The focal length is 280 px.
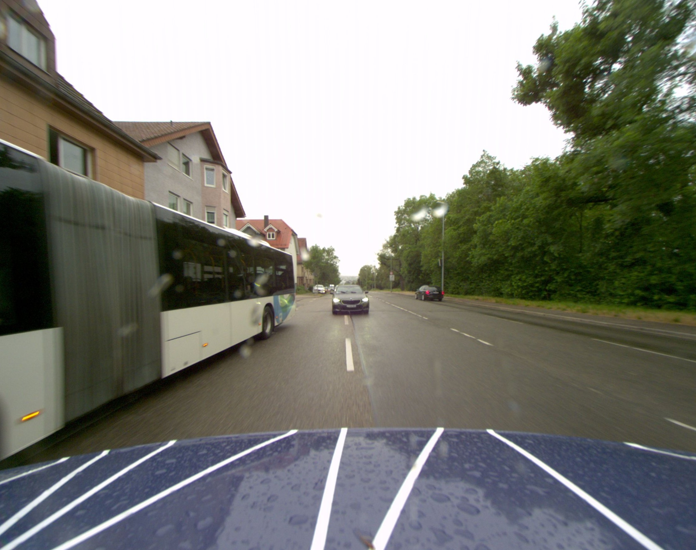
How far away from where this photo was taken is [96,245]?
10.1 ft

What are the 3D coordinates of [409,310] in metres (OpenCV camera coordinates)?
(3.76, 2.19, 17.28)

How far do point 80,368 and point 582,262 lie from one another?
73.6 ft

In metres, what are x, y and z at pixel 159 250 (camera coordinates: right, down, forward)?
(-2.63, -0.33, 3.95)

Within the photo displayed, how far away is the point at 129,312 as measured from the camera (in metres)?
3.43

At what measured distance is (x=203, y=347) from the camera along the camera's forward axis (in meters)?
4.82

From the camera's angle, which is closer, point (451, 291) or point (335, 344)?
point (335, 344)

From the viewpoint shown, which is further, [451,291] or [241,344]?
[451,291]

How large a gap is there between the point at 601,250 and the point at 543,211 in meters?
4.34

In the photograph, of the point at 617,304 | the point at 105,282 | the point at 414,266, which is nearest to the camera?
the point at 105,282

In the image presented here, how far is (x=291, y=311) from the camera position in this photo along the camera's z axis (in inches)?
418

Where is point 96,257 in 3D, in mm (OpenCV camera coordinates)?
(-2730, -185, 3064)

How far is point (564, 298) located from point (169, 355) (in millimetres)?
22737

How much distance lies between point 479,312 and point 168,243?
17.0 metres

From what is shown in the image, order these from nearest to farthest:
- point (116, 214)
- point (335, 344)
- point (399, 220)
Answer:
point (116, 214), point (335, 344), point (399, 220)

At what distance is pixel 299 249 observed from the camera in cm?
5424

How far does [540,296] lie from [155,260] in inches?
921

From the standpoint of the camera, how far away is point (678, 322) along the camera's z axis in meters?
10.5

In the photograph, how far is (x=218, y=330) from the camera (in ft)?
17.7

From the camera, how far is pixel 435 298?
24.6 m

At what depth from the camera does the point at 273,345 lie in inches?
309

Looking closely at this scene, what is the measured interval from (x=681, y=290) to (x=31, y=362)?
1954cm

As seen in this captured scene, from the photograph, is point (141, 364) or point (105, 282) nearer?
point (105, 282)
